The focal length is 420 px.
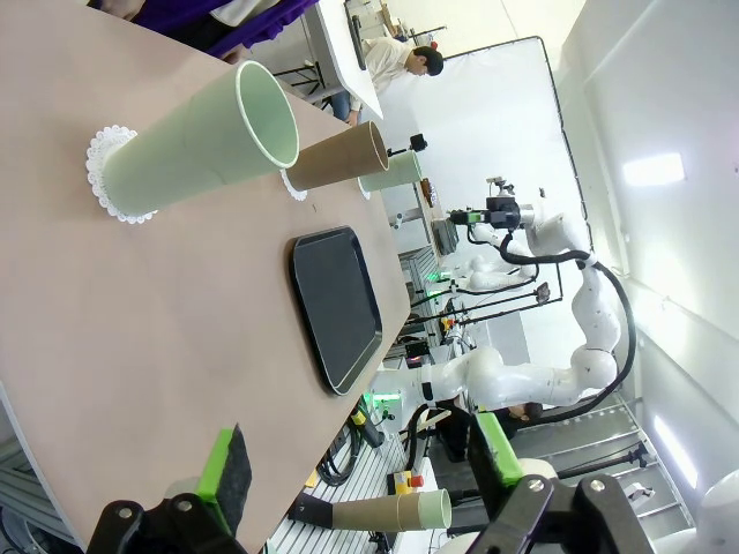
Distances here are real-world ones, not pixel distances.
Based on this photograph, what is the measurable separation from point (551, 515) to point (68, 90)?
42.5 cm

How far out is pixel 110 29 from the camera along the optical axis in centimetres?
32.5

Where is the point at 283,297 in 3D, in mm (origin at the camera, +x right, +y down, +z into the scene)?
(-114, 17, 592)

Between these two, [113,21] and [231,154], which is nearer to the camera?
[231,154]

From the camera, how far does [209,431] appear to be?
366 millimetres

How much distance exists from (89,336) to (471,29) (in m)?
4.168

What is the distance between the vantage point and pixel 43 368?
0.218m

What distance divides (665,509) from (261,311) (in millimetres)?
4146

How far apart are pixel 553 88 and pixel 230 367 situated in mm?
3902

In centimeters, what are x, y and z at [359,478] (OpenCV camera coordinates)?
(-0.9, 51.2, 103.4)

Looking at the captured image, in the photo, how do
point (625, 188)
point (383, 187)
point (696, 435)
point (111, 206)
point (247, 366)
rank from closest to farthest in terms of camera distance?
1. point (111, 206)
2. point (247, 366)
3. point (383, 187)
4. point (696, 435)
5. point (625, 188)

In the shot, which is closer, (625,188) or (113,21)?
(113,21)

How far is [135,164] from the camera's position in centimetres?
28.5

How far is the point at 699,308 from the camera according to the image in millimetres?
2529

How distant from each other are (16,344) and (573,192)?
4.046 metres

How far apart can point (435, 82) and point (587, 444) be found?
12.084 feet

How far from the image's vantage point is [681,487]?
2.770 meters

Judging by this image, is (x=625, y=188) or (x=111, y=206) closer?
(x=111, y=206)

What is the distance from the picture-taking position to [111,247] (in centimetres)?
30.6

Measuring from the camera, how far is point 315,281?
0.719 m

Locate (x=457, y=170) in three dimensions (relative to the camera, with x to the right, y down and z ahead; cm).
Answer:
(83.7, -101.8, 354.0)

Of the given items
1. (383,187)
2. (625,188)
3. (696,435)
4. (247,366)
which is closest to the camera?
(247,366)

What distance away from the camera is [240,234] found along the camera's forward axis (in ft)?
1.718
